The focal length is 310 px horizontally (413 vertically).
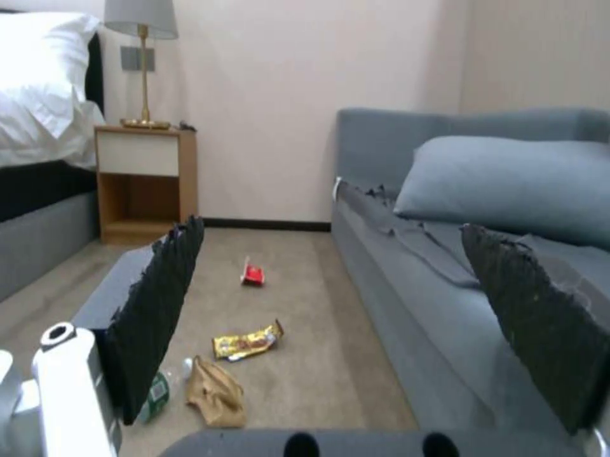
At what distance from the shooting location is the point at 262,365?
0.84 m

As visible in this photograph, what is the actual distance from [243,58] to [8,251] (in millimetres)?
1260

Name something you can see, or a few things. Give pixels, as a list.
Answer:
- bottle (156,394)

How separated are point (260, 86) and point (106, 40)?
0.86 m

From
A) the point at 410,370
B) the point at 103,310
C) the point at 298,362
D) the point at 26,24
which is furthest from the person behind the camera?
the point at 26,24

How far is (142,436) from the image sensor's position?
62.6cm

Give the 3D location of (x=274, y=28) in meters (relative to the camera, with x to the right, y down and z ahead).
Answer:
(-0.177, -0.864, 1.750)

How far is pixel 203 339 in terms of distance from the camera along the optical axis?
921 mm

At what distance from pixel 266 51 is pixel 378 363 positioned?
1.45m

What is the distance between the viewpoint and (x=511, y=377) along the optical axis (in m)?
0.43

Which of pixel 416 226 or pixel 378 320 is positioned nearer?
pixel 416 226

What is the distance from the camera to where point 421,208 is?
85.6 cm

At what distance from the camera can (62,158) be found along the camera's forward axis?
4.219 feet

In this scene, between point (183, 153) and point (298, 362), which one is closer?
point (298, 362)

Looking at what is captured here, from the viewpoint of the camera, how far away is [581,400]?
2.95 inches

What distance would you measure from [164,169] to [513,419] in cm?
149.8

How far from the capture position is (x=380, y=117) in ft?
5.73

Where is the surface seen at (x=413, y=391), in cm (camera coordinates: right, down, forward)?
(25.1, 28.3, 71.3)
